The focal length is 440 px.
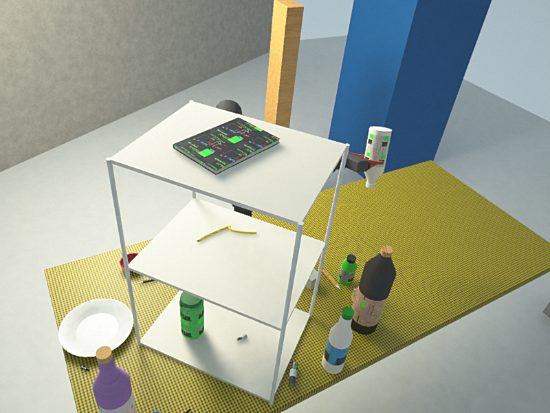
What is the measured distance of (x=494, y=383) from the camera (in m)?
2.211

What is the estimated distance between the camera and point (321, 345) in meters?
1.286

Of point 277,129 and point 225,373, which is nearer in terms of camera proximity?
point 277,129

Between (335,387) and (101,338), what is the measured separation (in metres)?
1.274

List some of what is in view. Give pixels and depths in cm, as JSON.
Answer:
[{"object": "book", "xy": [226, 144], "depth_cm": 92.7}, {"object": "jar", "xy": [192, 316], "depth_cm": 118.3}, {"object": "battery", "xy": [293, 374], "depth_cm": 118.5}, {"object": "plate", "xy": [95, 326], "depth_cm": 126.4}]

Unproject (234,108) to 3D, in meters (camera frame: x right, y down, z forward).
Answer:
(-0.122, -0.293, 1.330)

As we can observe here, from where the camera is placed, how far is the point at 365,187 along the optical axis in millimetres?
1942

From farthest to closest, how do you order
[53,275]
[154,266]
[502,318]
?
1. [502,318]
2. [53,275]
3. [154,266]

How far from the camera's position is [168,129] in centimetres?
97.8

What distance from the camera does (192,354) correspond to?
1.217 metres

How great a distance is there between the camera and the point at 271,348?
1.253 meters

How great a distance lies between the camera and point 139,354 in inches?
47.68

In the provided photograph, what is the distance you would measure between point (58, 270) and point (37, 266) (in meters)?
1.311

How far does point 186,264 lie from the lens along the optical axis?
3.512ft

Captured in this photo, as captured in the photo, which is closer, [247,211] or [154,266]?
[154,266]

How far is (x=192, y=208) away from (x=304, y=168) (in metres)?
0.452

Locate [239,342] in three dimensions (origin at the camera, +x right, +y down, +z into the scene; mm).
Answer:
(-100, 385, 1260)

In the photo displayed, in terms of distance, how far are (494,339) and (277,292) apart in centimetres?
191.0
